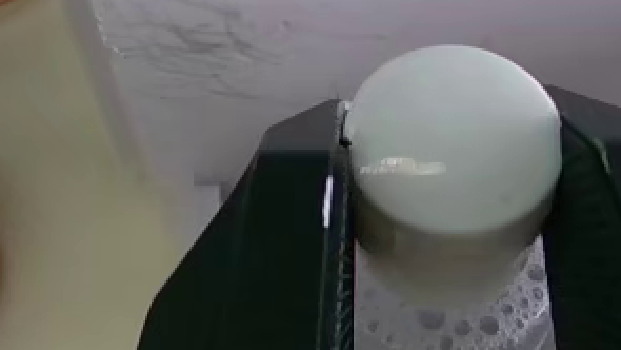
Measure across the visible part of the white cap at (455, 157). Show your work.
Physical size ≈ 2.8 cm
Endpoints: (442, 48), (473, 297)
Size in the image = sqrt((473 - 442)^2 + (297 - 48)^2) = 251 px
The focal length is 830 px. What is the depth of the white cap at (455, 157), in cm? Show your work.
Distance from the camera = focal length * physical size / size in the image = 830 * 2.8 / 251 = 9.3 cm
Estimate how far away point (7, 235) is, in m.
0.204
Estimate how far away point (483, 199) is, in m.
0.082
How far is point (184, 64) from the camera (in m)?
0.117
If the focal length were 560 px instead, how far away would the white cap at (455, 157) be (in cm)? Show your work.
Distance from the camera = focal length * physical size / size in the image = 560 * 2.8 / 251 = 6.2 cm
